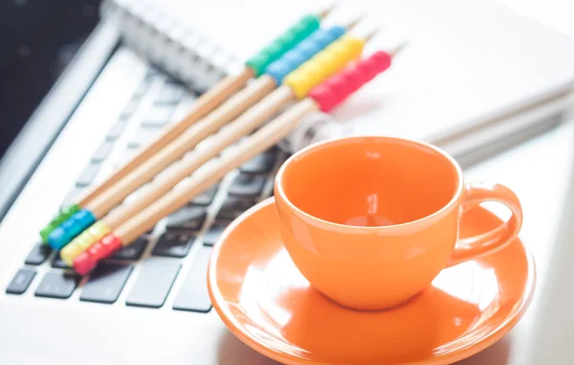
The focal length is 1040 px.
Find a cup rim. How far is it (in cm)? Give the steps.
Location: (369, 229)
Edge pixels: (275, 183), (463, 185)
Size in the image = sqrt((463 - 275)^2 + (185 - 183)^2) = 188 px
Real size ≈ 7.4 cm
Depth = focal length * real size / size in the image = 1040 * 7.4 / 188 = 40.9 cm
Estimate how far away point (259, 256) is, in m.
0.451
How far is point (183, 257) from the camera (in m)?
0.483
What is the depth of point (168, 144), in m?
0.531
